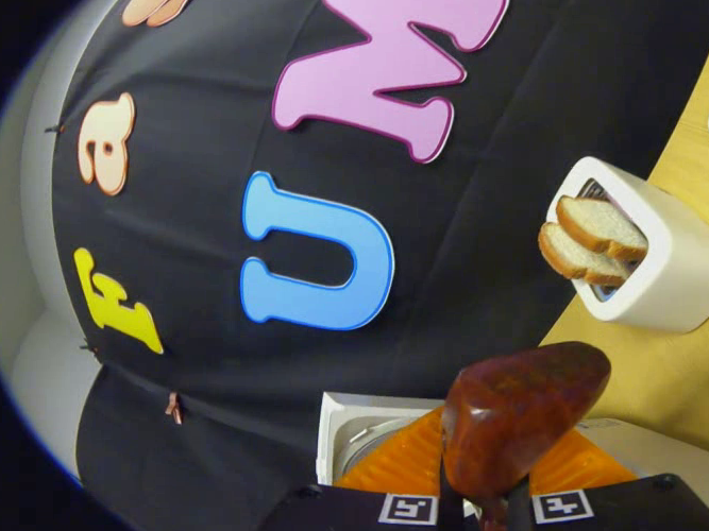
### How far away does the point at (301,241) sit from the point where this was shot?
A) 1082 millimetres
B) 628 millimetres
B

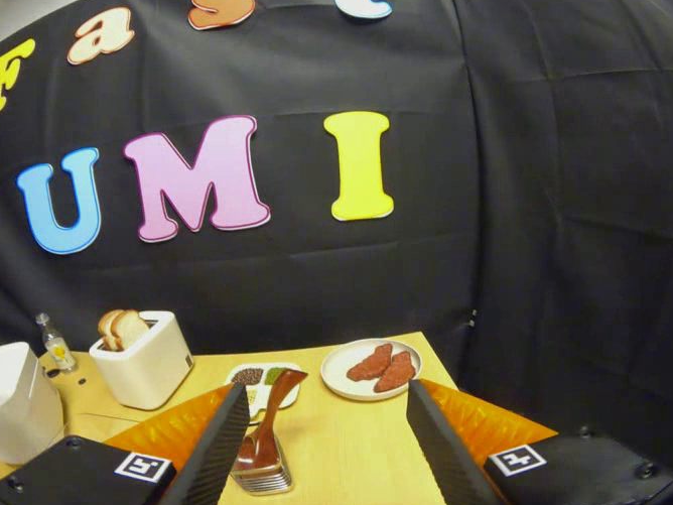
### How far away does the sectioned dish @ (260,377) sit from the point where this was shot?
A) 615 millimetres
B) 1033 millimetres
A

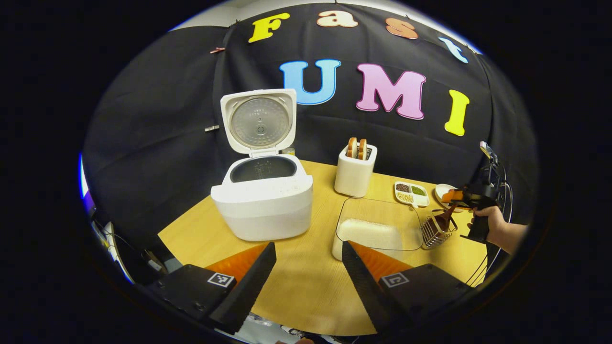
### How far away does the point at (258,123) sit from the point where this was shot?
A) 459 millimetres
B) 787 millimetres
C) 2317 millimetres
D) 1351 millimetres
A

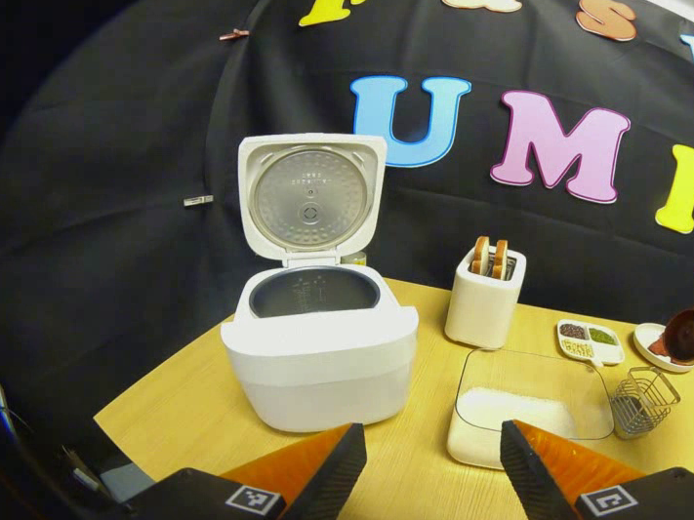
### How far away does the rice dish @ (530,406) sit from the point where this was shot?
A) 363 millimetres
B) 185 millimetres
A

